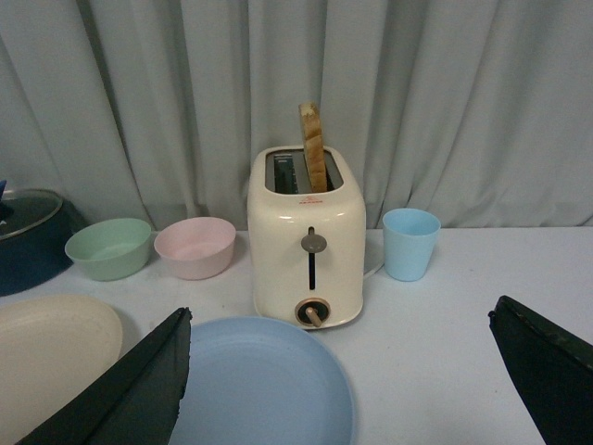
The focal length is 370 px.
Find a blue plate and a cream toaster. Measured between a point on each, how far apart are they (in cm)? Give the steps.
Blue plate: pixel (266, 384), depth ≈ 37.4 cm
Cream toaster: pixel (306, 234), depth ≈ 36.9 cm
Gap in the image plane ≈ 15.8 cm
Depth gap = 37.4 - 36.9 = 0.5 cm
Total distance = √(gap in the image plane² + depth gap²) = √(15.8² + 0.5²) = 15.8 cm
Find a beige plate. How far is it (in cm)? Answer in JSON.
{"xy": [60, 340], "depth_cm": 42.7}
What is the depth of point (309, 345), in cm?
39.7
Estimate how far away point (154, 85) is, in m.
0.474
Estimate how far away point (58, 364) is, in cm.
39.8
